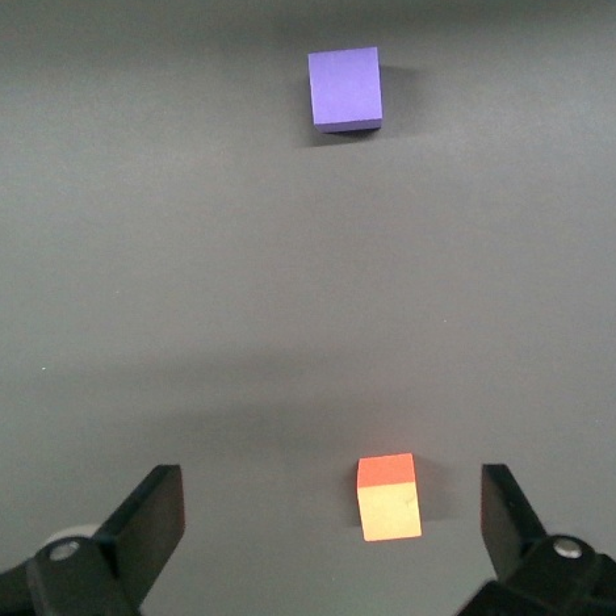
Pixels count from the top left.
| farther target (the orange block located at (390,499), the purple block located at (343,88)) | orange block |
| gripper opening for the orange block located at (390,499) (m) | 0.063 |
